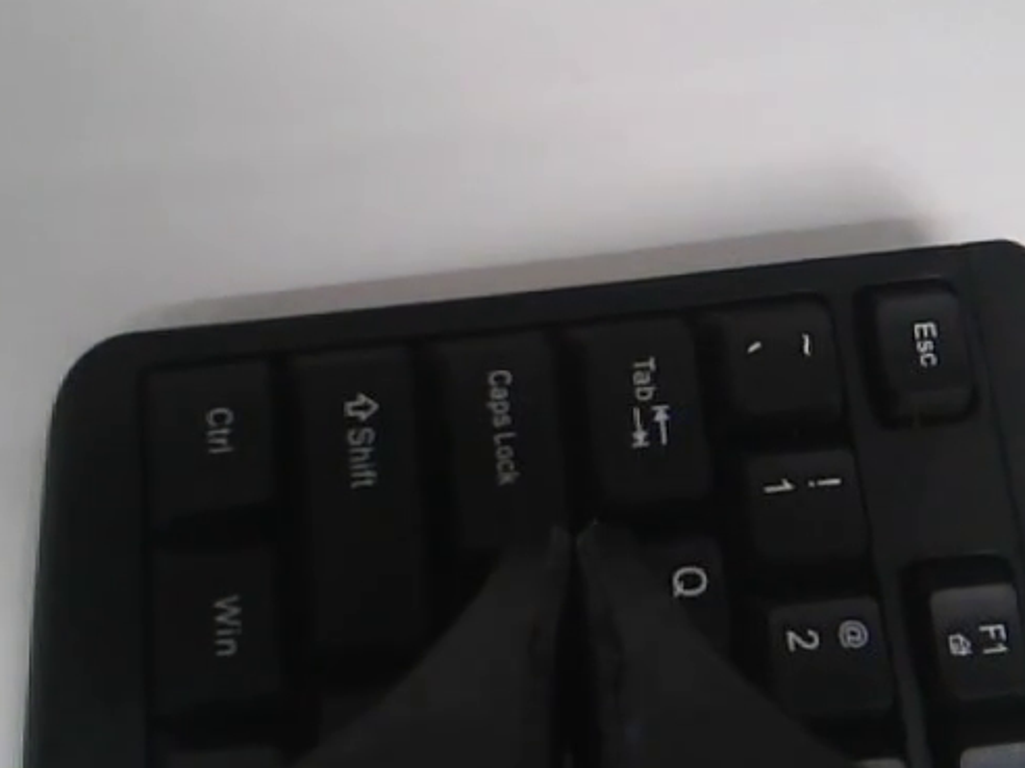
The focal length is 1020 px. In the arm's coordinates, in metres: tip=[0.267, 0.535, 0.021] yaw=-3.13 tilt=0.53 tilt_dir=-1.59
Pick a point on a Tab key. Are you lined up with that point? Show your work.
Tab key: at (648, 402)
Going straight down, the gripper lands at: (562, 633)
Error right in the picture ≈ 0.010 m
Error up in the picture ≈ 0.032 m
Picture right, in the arm's axes = (cos(yaw), sin(yaw)) = (cos(-3.13), sin(-3.13)) = (-1.000, -0.012)
Picture up, in the arm's axes = (-sin(yaw), cos(yaw)) = (0.012, -1.000)
Move = error right × picture right + error up × picture up = 0.010 × (-1.000, -0.012) + 0.032 × (0.012, -1.000) = (-0.010, -0.032) m
Target = tip + move = (0.267, 0.535) + (-0.010, -0.032) = (0.257, 0.503) m
Distance to move = √((-0.010)² + (-0.032)²) = 0.034 m
Lined up (within 0.02 m)? 0.034 ≥ 0.02, so no
